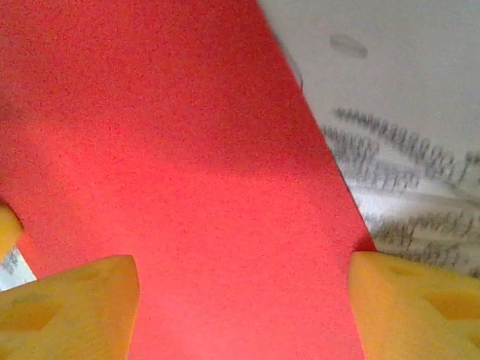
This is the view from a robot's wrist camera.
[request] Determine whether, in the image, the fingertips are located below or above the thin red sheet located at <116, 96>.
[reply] below
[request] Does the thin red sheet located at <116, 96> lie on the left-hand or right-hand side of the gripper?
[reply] left
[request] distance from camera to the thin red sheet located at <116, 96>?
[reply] 11.3cm
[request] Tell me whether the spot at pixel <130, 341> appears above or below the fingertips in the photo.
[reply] below
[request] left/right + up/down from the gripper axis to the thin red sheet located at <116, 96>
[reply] left: 3.8cm, up: 3.2cm
